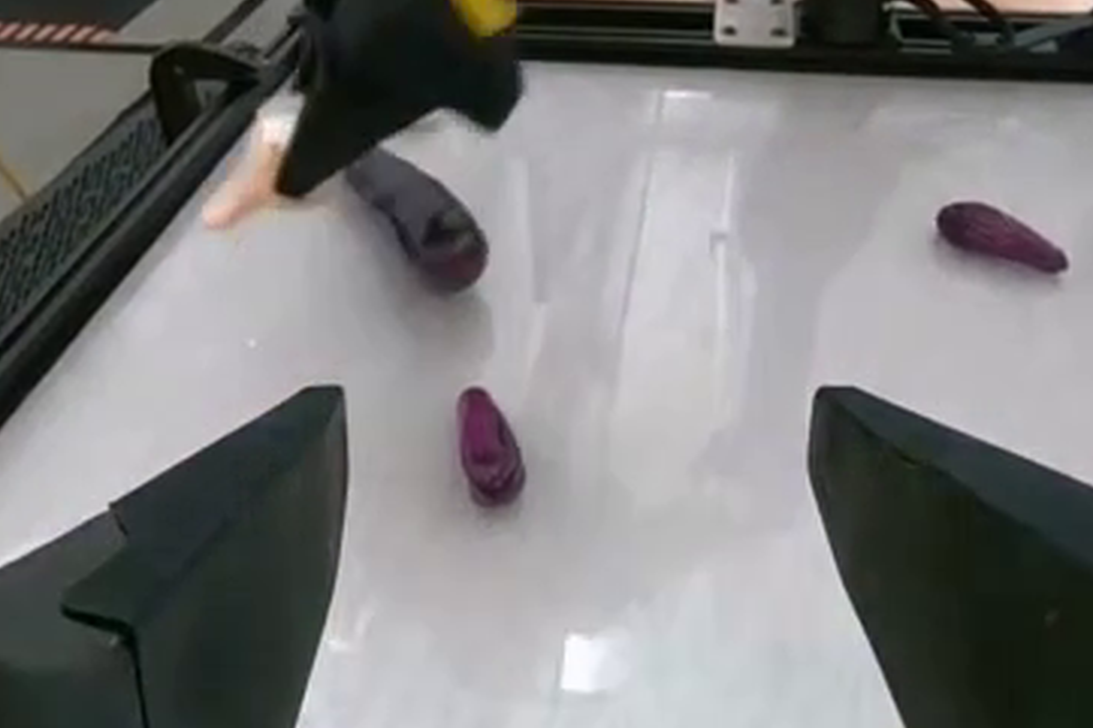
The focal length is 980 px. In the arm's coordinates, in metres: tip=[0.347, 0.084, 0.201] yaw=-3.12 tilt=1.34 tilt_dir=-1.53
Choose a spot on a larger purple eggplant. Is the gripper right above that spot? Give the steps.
Larger purple eggplant: at (427, 219)
Where the gripper would land: below the picture
Error right in the picture ≈ -0.055 m
Error up in the picture ≈ 0.315 m
Picture right, in the arm's axes = (cos(yaw), sin(yaw)) = (cos(-3.12), sin(-3.12)) = (-1.000, -0.022)
Picture up, in the arm's axes = (-sin(yaw), cos(yaw)) = (0.022, -1.000)
Move = error right × picture right + error up × picture up = -0.055 × (-1.000, -0.022) + 0.315 × (0.022, -1.000) = (0.062, -0.314) m
Target = tip + move = (0.347, 0.084) + (0.062, -0.314) = (0.409, -0.230) m
Length of the move = √(0.062² + (-0.314)²) = 0.320 m
Lined up (within 0.02 m)? 0.320 ≥ 0.02, so no
